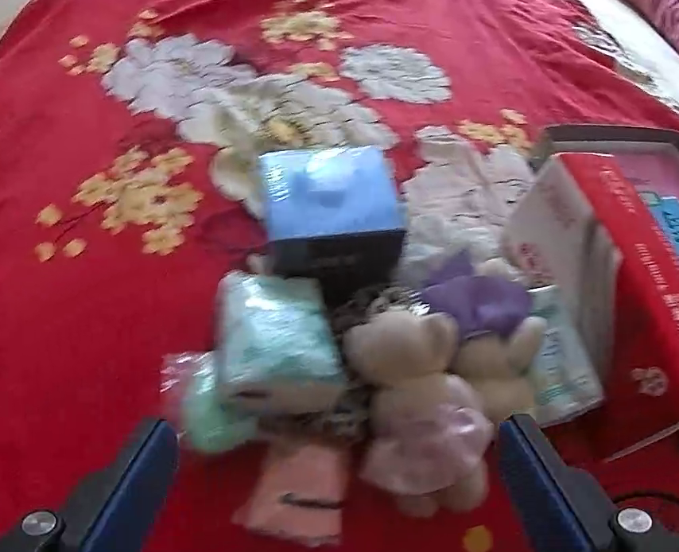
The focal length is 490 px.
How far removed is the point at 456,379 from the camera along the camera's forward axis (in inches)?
9.03

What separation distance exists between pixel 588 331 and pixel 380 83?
29.8cm

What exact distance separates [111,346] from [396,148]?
25.6cm

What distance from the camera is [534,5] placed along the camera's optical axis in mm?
616

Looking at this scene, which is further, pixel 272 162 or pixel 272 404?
pixel 272 162

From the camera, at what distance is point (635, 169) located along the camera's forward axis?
42.0 centimetres

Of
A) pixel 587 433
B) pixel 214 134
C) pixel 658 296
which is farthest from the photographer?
pixel 214 134

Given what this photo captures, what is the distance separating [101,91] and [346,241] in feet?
0.955

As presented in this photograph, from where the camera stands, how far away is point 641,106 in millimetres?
488

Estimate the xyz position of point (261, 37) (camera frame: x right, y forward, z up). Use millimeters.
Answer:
(-81, 459, 246)

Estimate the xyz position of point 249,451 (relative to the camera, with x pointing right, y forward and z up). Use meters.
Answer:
(-0.046, 0.236, -0.089)

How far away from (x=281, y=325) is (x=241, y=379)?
34mm

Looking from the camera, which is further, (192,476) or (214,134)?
(214,134)

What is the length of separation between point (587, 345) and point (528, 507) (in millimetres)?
202

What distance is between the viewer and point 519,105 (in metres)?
0.452

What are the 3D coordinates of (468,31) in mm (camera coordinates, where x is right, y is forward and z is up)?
(158, 532, 301)

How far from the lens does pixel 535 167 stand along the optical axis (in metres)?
0.393

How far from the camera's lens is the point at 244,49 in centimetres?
44.5

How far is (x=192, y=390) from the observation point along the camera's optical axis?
22.0cm

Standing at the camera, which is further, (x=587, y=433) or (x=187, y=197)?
(x=187, y=197)

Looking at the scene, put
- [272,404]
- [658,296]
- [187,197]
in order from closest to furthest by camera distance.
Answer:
[272,404], [658,296], [187,197]

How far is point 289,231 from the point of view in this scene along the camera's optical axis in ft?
0.821

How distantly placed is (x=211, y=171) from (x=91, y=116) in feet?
0.426
